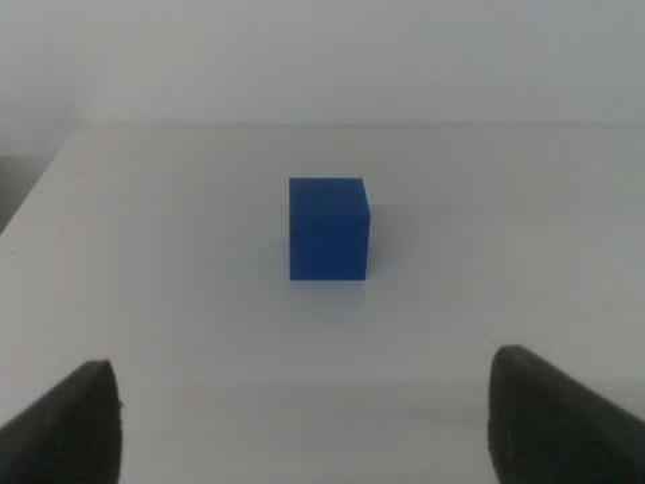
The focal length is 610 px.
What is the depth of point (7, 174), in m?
0.653
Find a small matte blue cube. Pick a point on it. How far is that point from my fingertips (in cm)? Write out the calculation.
Where the fingertips would meet: pixel (310, 400), depth ≈ 11.9 cm
Small matte blue cube: pixel (331, 213), depth ≈ 37.0 cm
Forward = object depth - fingertip depth = 37.0 - 11.9 = 25.1 cm
Right of the fingertips ≈ 2.1 cm
Down from the fingertips ≈ -4.9 cm
Total distance = √(forward² + right² + down²) = √(25.1² + 2.1² + (-4.9)²) = 25.7 cm
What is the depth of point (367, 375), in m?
0.329
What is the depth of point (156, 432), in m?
0.297
